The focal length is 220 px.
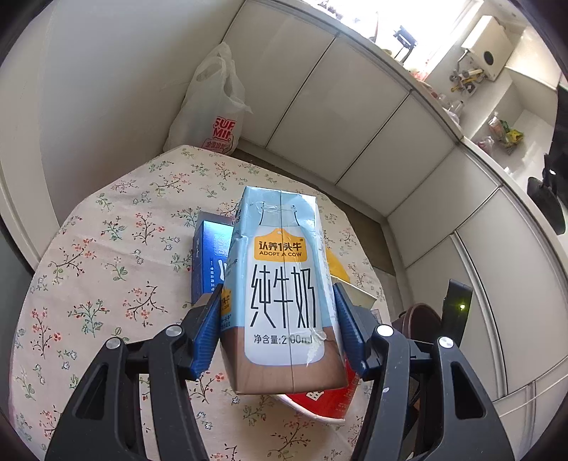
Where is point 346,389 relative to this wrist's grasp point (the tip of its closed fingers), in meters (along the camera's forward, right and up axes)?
(0.059, 0.074, -0.136)

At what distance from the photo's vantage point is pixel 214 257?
0.848ft

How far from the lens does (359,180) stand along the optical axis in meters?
1.06

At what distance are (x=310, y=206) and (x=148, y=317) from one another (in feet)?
0.72

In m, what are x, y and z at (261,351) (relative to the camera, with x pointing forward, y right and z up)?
(0.082, -0.008, -0.048)

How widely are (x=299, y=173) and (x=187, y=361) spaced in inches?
42.33

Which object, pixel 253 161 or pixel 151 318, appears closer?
pixel 151 318

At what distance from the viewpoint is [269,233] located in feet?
0.37

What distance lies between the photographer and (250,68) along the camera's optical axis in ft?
2.29

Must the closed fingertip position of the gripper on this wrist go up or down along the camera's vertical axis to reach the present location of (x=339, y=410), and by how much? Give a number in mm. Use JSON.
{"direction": "down", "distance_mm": 160}

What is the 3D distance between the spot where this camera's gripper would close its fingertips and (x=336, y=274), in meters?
0.25

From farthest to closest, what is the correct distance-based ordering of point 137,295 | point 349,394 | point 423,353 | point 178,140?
1. point 178,140
2. point 137,295
3. point 349,394
4. point 423,353

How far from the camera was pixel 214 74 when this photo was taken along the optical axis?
1.854 feet

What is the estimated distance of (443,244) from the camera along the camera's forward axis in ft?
2.53

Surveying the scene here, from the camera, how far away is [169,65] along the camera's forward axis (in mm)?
426

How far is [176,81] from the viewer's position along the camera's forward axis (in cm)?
53.3

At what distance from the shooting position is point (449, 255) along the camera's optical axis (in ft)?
2.36

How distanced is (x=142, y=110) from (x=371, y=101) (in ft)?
2.85

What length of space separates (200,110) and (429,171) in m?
1.14

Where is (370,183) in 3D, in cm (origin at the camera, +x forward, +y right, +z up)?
(106.6, 47.7, 27.2)

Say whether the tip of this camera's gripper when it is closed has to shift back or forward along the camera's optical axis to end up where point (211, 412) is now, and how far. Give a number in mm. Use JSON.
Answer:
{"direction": "forward", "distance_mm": 42}

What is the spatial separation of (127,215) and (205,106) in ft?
1.84

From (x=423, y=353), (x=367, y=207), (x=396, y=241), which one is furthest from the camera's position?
(x=367, y=207)

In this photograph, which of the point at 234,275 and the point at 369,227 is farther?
the point at 369,227

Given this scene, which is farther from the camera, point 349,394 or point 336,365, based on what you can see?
point 349,394

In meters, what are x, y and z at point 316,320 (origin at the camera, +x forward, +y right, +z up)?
(0.091, 0.016, -0.038)

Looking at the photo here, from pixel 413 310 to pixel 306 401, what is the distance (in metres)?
0.37
